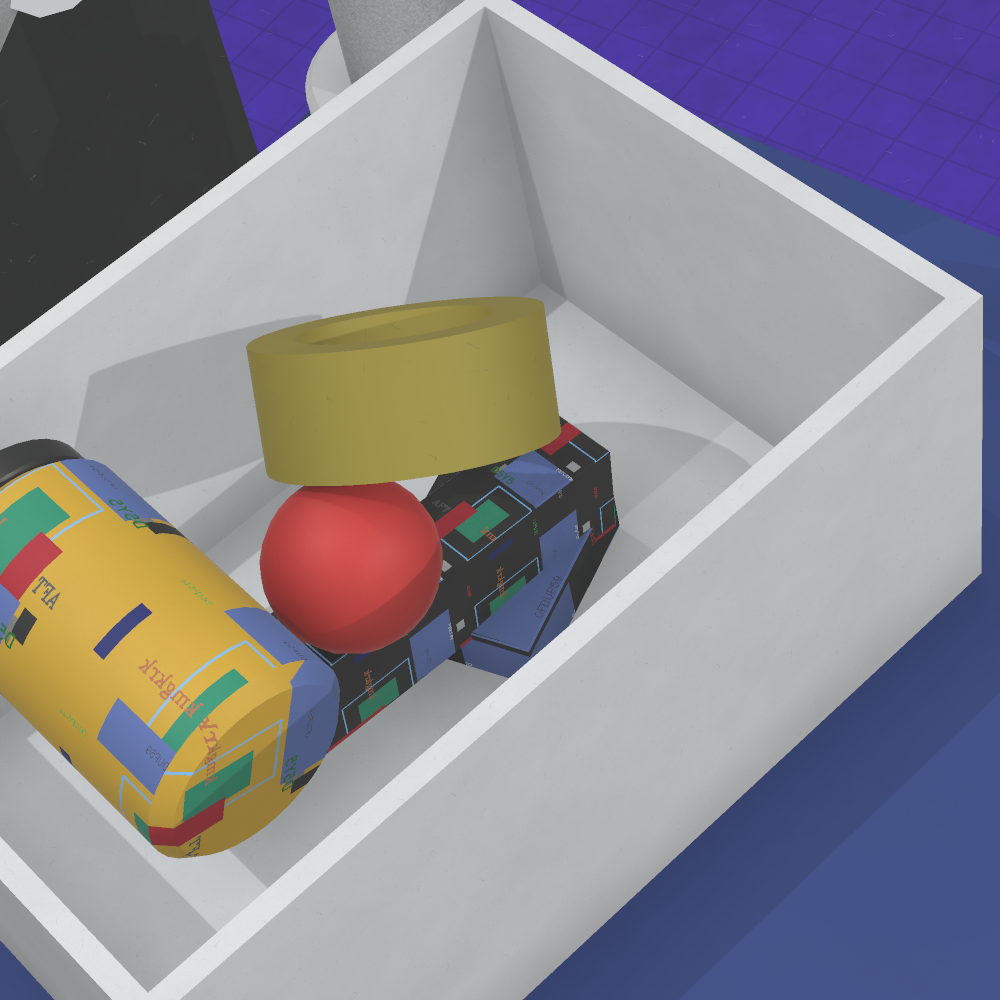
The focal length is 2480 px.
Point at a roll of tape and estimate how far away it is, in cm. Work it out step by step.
Pixel: (404, 391)
Edges: (257, 413), (552, 371)
Size in the image = sqrt((552 - 257)**2 + (413 - 371)**2) = 298 px
Real size ~ 10.9 cm
Distance = focal length * real size / size in the image = 2480 * 10.9 / 298 = 90.7 cm
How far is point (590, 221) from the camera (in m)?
1.046
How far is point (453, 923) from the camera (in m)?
0.846
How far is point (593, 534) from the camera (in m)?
1.008
